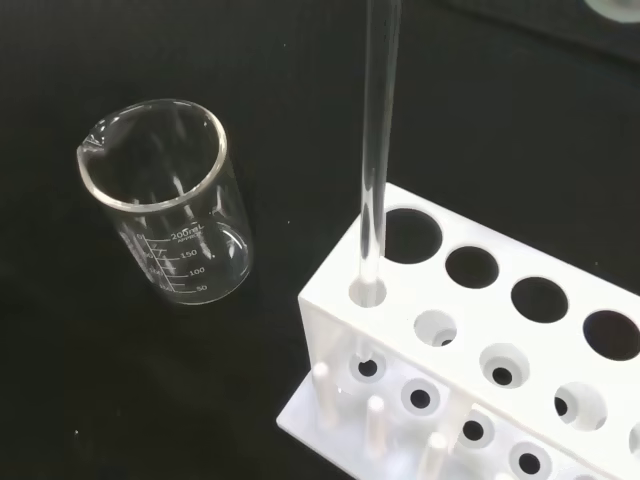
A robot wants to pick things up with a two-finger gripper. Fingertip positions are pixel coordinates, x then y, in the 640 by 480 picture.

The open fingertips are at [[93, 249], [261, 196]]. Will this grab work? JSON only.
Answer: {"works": true}

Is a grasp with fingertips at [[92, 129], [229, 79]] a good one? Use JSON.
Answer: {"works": false, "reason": "misses"}

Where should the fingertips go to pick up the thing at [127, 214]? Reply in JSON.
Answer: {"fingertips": [[81, 222], [252, 157]]}

